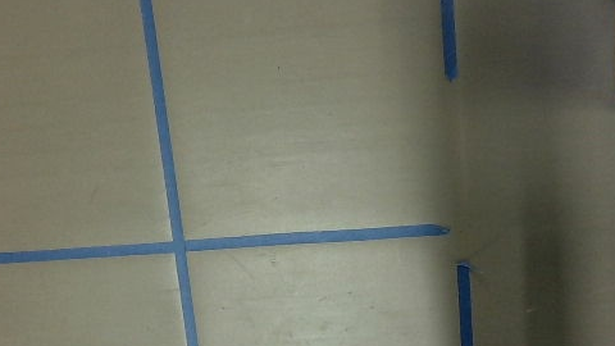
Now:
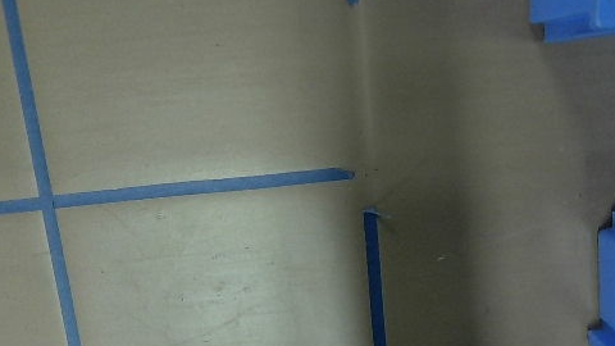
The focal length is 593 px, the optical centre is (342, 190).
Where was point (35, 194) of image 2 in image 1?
[169, 238]
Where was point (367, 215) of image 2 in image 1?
[460, 268]
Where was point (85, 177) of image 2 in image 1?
[212, 226]
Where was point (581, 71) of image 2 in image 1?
out of view
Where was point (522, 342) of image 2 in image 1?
out of view
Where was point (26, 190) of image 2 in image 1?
[162, 235]
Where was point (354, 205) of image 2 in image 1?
[449, 258]
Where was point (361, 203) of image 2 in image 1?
[456, 256]
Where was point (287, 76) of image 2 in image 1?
[391, 141]
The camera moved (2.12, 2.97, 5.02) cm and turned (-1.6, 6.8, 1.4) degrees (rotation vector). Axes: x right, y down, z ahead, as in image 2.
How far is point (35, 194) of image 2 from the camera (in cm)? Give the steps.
Match in image 1: (169, 238)
Lens distortion: small
Corrected for the turn = (169, 238) rotated by (1.6, -6.8, -1.4) degrees = (91, 228)
Disparity in x = 91 - 35 = 56 px
Pixels from centre = 91 - 342 = -251 px
Depth = (focal length * move right - pixels from centre * move ahead) / disparity = (593 * 2.12 - (-251) * 5.02) / 56 = (1257.16 - (-1260.02)) / 56 = 2517.18 / 56 = 44.9 cm
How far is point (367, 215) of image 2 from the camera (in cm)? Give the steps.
Match in image 1: (460, 268)
Lens distortion: small
Corrected for the turn = (460, 268) rotated by (1.6, -6.8, -1.4) degrees = (390, 248)
Disparity in y = 248 - 215 = 33 px
Pixels from centre = 248 - 190 = 58 px
Depth = (focal length * move down - pixels from centre * move ahead) / disparity = (593 * 2.97 - 58 * 5.02) / 33 = (1761.21 - 291.16) / 33 = 1470.05 / 33 = 44.5 cm
